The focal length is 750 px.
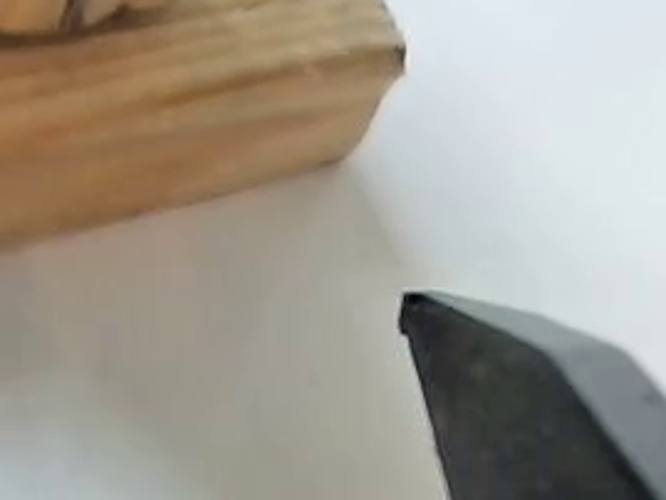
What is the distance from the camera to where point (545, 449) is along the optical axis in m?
0.07

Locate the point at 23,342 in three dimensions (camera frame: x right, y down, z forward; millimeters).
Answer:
(-42, 13, 96)

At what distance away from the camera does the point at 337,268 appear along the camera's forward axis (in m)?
0.12

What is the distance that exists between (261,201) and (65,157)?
38 millimetres

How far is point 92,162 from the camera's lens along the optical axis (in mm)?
93

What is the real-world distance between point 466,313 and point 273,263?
1.41 inches

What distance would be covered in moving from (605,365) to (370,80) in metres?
0.06

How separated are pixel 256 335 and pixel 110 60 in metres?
0.04

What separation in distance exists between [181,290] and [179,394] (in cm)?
1.6

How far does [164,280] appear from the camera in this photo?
10.8 centimetres

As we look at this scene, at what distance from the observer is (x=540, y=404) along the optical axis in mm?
75

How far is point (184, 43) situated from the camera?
3.86 inches

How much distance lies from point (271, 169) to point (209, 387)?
3.6 centimetres

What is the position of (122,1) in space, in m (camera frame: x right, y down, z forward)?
(-0.027, -0.032, 0.093)

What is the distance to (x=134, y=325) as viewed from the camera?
0.10 metres

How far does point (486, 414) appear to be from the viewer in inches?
3.31

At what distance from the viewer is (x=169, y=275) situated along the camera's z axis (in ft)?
0.36

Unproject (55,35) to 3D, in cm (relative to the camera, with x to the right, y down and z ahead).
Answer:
(-3.4, -2.7, 9.0)
